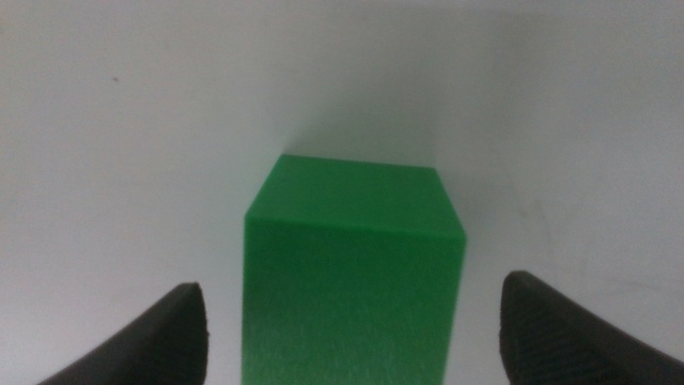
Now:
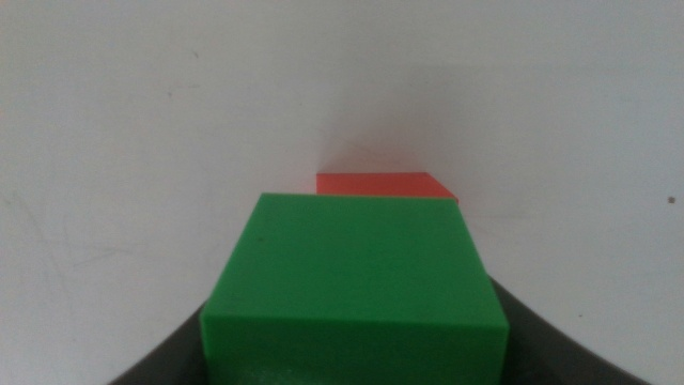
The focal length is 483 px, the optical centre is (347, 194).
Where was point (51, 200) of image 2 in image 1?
[596, 190]
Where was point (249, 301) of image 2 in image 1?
on the gripper
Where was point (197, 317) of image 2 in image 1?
on the gripper
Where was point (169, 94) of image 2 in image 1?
out of view
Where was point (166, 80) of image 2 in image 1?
out of view
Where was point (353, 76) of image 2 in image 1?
out of view
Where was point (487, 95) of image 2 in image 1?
out of view
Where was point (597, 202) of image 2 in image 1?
out of view
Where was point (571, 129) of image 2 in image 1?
out of view
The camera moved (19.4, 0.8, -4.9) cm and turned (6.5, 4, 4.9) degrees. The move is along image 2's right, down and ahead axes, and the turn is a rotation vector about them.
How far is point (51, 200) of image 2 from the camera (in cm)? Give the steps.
Match in image 1: (596, 190)
Lens distortion: small
Without the rotation = (596, 190) rotated by (-6.5, -4, -4.9) degrees = (557, 225)
Parallax in x = 557 - 51 = 506 px
Pixels from centre = 557 - 347 = 210 px
Depth = (focal length * move right - pixels from centre * move ahead) / parallax = (483 * 19.4 - 210 * (-4.9)) / 506 = (9370.2 - (-1029)) / 506 = 10399.2 / 506 = 20.6 cm
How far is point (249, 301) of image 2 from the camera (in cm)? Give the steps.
Match in image 1: it moves with the camera, so can't triangulate
Estimated depth ≈ 8.6 cm
